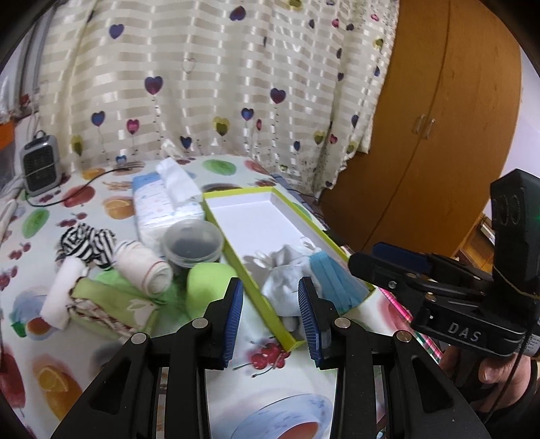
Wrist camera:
The distance from the camera to point [295, 100] is 0.716 m.
Of point [248, 143] and point [166, 100], the camera is farther from point [248, 143].
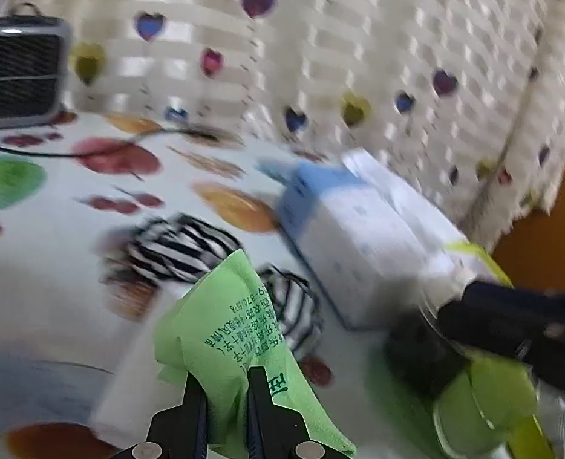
The distance from the camera to point [492, 82] is 0.780 m.
Of point [231, 397] and point [348, 129], the camera is farther from point [348, 129].
